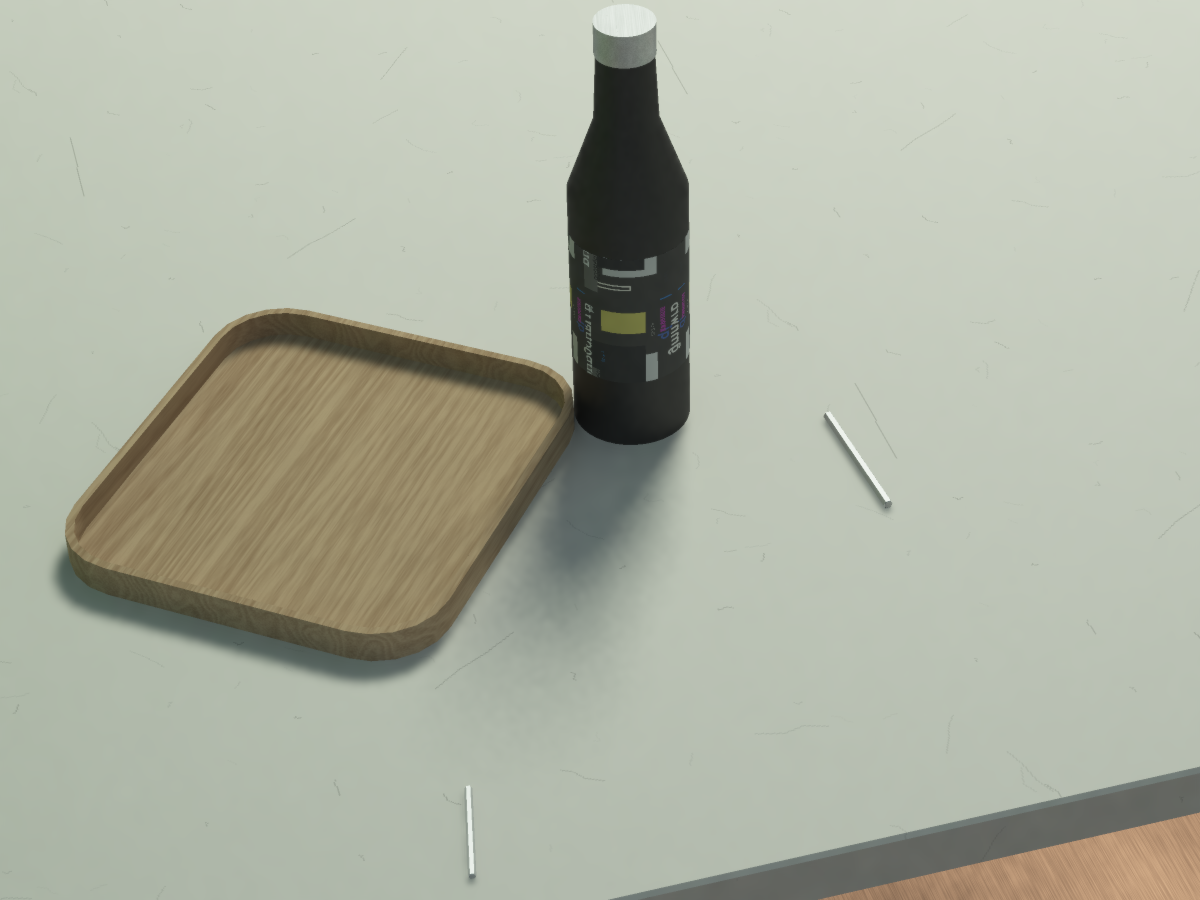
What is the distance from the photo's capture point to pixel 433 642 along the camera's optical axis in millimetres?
1377

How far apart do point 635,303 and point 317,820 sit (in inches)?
12.23

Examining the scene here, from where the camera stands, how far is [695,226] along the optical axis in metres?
1.641

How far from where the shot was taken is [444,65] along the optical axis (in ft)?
5.845

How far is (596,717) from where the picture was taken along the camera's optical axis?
1336mm

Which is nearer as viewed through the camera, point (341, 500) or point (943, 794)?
point (943, 794)

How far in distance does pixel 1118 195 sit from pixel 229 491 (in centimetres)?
54.2

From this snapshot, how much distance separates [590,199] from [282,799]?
32.6cm

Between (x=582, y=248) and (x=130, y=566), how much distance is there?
0.269m

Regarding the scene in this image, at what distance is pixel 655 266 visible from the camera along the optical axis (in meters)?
1.424

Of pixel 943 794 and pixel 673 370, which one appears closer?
pixel 943 794

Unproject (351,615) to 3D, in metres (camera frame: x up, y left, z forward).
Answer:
(-0.079, 0.118, 1.390)

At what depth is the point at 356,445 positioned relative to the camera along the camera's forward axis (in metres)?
1.490

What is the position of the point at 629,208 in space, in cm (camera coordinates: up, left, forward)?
(11.6, -1.4, 140.2)

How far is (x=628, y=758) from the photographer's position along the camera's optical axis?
1.315 meters

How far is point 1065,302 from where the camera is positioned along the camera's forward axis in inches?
62.10

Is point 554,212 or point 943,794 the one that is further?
point 554,212

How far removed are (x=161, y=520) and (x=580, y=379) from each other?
22.2 cm

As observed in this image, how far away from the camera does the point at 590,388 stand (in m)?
1.478

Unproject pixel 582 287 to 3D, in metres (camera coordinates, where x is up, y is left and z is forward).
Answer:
(0.080, 0.009, 1.442)

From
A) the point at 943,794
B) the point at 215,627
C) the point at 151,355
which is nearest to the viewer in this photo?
the point at 943,794

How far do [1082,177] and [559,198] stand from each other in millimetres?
299

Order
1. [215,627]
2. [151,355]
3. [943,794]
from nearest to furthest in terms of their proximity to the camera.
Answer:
[943,794] → [215,627] → [151,355]
